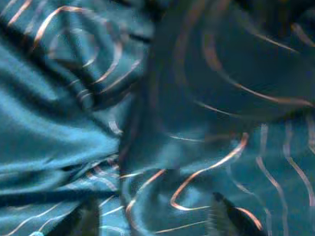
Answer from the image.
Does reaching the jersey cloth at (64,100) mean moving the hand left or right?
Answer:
left
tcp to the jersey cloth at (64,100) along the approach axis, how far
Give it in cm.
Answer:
9 cm
